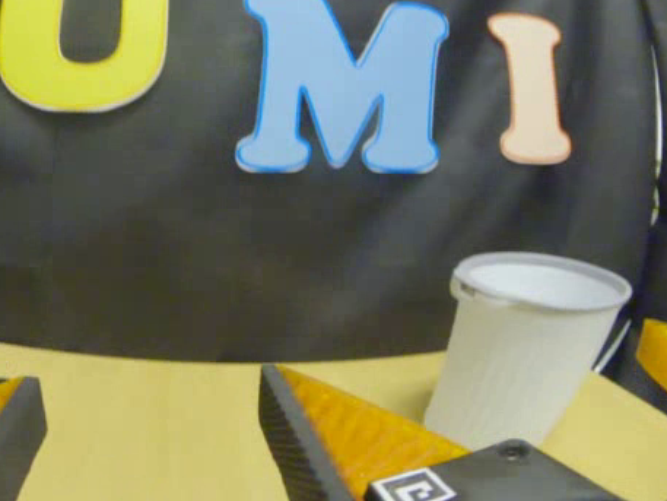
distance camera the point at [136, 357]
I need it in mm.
Around 710 mm

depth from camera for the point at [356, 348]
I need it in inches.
Around 32.3 in

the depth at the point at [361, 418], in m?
Around 0.130 m

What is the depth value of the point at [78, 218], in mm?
Around 638 mm

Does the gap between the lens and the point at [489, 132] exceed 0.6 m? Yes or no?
Yes

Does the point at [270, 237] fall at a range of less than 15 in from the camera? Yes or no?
No

